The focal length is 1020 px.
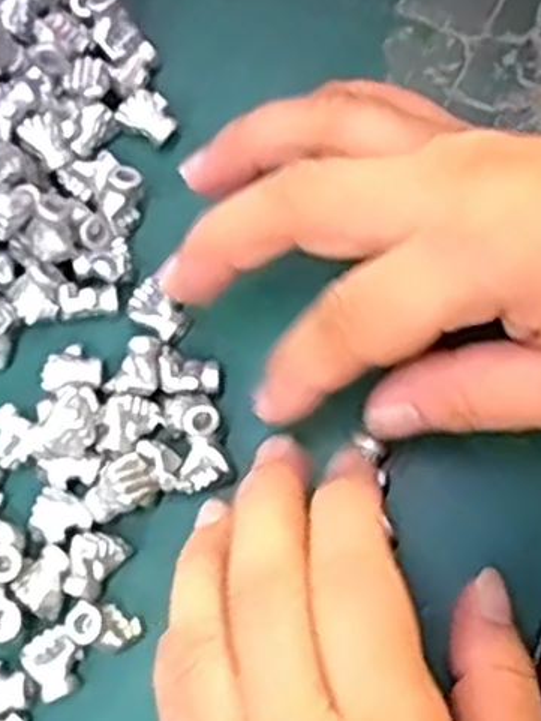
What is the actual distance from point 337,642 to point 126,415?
0.304 ft

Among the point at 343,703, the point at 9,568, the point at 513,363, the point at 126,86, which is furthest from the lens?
the point at 126,86

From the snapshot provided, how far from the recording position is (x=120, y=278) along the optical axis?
0.293 m

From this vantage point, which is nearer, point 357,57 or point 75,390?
point 75,390

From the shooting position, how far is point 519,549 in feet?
0.904

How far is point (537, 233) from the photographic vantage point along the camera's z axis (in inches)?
8.62

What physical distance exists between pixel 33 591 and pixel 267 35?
0.585ft

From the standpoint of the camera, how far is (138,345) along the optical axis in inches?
11.30

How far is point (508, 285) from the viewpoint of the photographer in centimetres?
22.2

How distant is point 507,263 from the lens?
8.68 inches

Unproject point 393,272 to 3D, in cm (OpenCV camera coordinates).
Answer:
(2.8, -2.0, 22.7)

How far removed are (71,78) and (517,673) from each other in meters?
0.205

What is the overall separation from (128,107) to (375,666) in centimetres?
17.6

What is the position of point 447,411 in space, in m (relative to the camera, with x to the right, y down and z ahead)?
(0.043, 0.012, 0.248)

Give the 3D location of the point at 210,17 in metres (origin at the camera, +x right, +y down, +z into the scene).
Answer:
(-0.019, -0.108, 0.318)

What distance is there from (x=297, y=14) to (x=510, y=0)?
0.066 metres

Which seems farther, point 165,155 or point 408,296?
point 165,155

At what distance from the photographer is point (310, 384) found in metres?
0.245

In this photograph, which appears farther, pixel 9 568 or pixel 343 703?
pixel 9 568

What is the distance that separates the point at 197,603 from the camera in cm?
24.2

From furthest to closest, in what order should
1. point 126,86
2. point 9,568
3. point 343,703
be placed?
point 126,86
point 9,568
point 343,703

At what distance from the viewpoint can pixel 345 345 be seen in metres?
0.233

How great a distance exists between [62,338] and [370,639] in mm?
132
